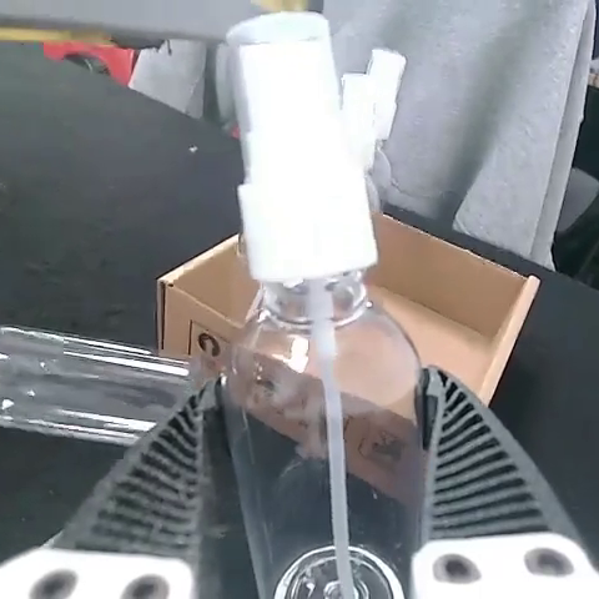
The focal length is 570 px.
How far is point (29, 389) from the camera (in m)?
0.225
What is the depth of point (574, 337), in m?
0.379
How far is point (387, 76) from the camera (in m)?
0.296
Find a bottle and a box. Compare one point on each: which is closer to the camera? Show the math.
Bottle: at (53, 383), depth ≈ 22.6 cm
Box: at (461, 306), depth ≈ 37.9 cm
Depths: 22.6 < 37.9
Answer: bottle
